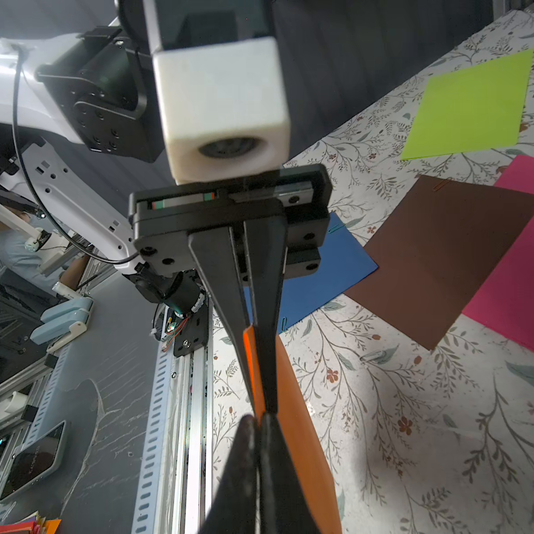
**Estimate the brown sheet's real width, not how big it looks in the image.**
Approx. 21 cm.

